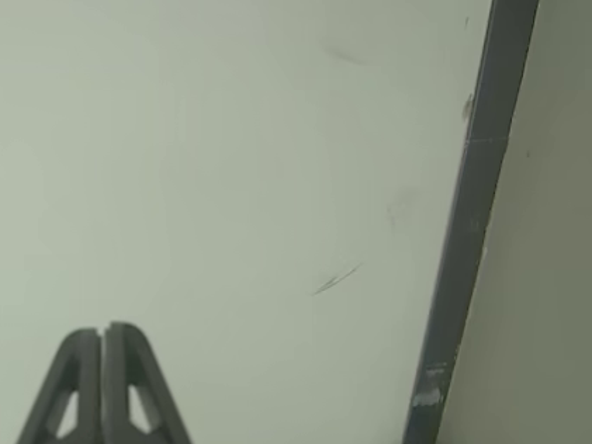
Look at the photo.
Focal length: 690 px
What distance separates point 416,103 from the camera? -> 78.6 cm.
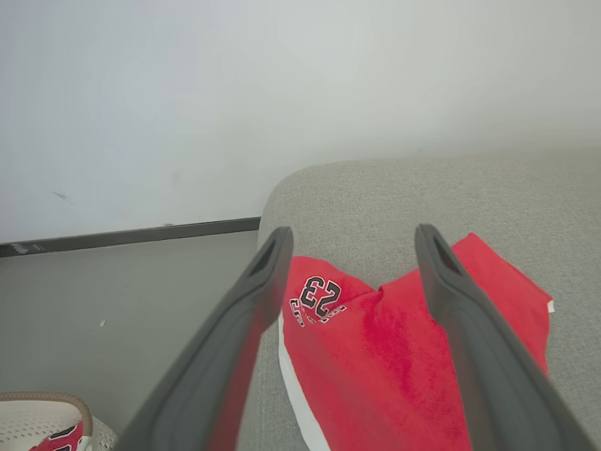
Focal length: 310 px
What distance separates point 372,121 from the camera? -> 55.7 cm.
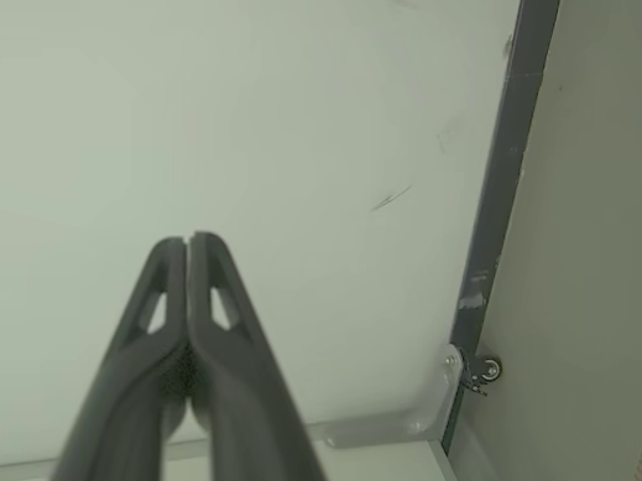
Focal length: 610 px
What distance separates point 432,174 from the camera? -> 85.4 cm.
